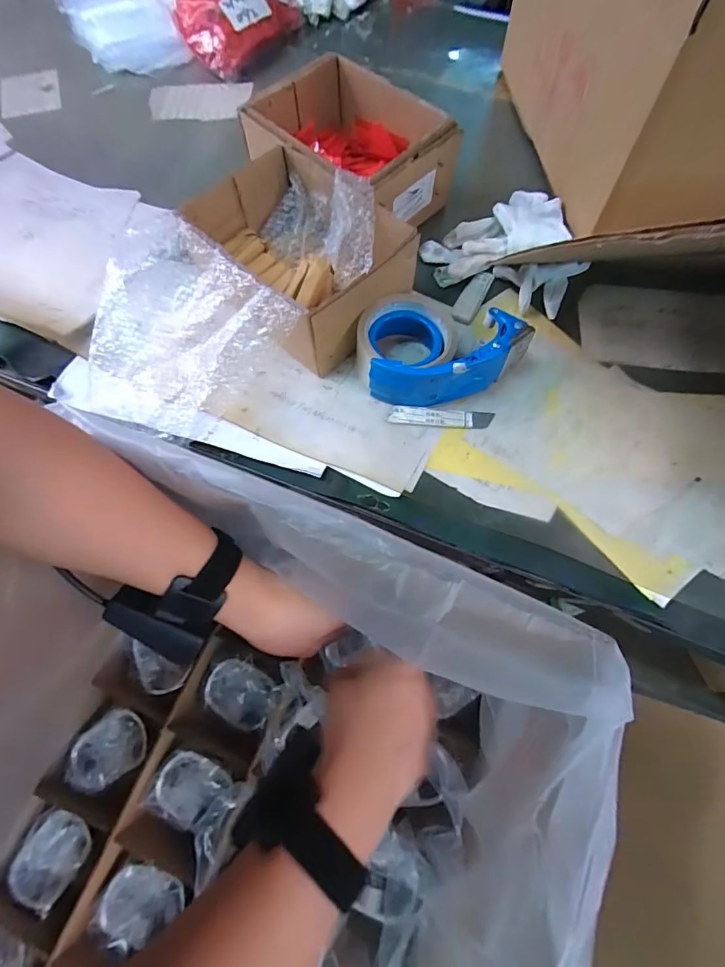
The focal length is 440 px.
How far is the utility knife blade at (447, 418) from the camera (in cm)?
43.3
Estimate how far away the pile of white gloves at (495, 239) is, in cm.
50.5
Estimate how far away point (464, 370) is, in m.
0.396
